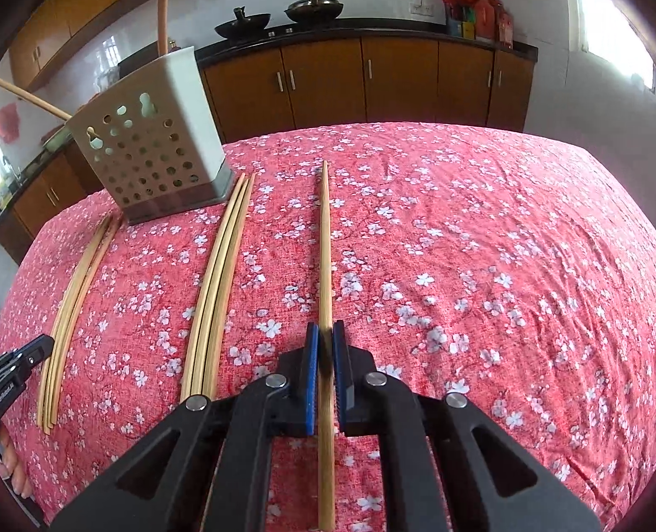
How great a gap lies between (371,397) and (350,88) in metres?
1.38

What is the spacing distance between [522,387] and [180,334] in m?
0.20

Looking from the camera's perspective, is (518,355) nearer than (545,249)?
Yes

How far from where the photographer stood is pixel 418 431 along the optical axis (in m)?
0.05

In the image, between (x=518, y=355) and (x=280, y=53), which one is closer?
(x=518, y=355)

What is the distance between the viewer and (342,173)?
22.9cm

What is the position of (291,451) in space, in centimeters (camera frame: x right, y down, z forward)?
(-1.7, 8.6, 9.7)

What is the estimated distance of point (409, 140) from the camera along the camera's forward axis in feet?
0.88

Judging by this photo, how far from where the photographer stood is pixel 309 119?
120.3 centimetres

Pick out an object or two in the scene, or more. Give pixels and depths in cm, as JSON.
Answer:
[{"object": "single chopstick", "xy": [325, 244], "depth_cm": 16.9}]

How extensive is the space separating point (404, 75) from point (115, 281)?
1.45 metres

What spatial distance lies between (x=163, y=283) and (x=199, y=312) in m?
0.05

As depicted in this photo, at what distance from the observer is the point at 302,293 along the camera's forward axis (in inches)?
5.95

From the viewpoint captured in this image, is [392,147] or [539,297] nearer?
[539,297]

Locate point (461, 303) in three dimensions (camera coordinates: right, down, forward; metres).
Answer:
(0.077, 0.022, 0.135)

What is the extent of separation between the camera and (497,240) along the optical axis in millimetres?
160

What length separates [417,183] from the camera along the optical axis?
0.21m

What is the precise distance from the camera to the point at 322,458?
3.57 inches
